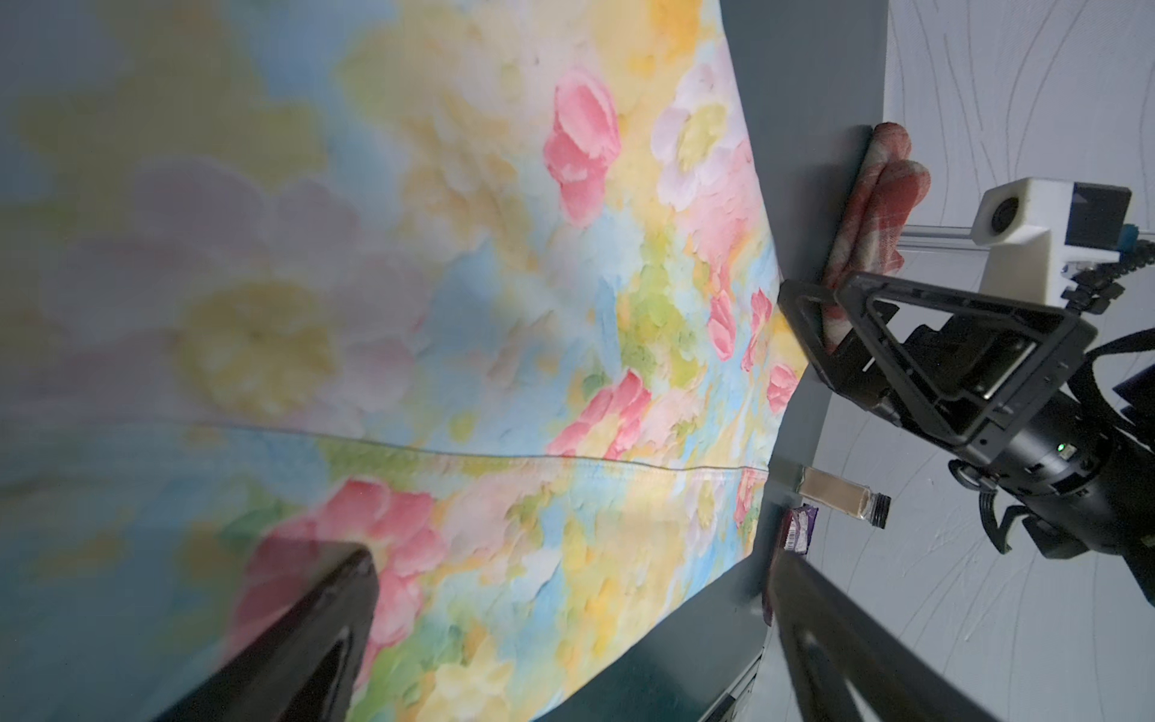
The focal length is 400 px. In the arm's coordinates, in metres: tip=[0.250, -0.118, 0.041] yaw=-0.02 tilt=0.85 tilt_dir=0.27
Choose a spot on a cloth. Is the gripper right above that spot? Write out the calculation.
Cloth: at (437, 314)
Where the gripper would land: (481, 517)
Error right in the image ≈ -0.009 m
Error up in the image ≈ 0.057 m
Image right, in the arm's axes = (cos(yaw), sin(yaw)) = (cos(-0.02), sin(-0.02)) = (1.000, -0.020)
Image up, in the arm's axes = (-sin(yaw), cos(yaw)) = (0.020, 1.000)
Move = error right × image right + error up × image up = -0.009 × (1.000, -0.020) + 0.057 × (0.020, 1.000) = (-0.008, 0.057) m
Target = tip + move = (0.250, -0.118) + (-0.008, 0.057) = (0.242, -0.061) m
Length of the move = √((-0.008)² + 0.057²) = 0.058 m
Lined up (within 0.02 m)? 0.058 ≥ 0.02, so no
